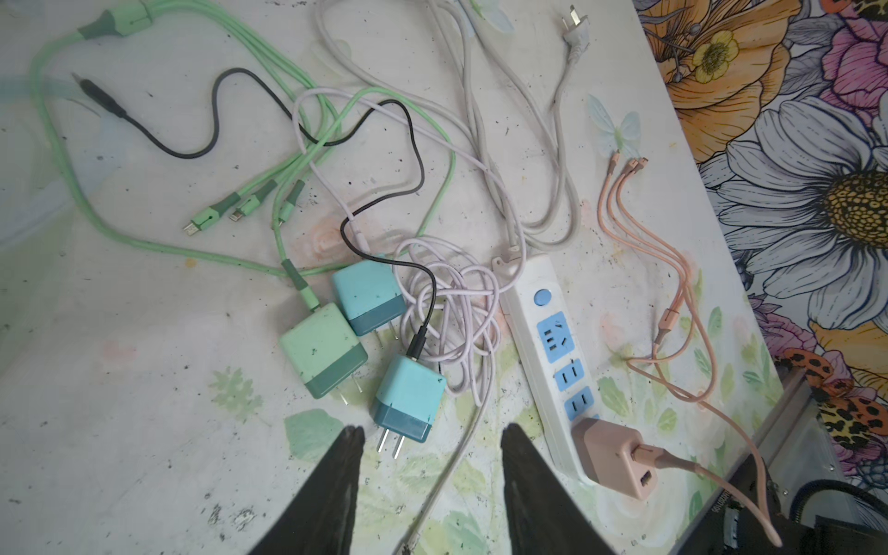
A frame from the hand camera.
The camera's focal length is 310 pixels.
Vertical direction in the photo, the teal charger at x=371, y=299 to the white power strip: down.
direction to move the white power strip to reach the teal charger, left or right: left
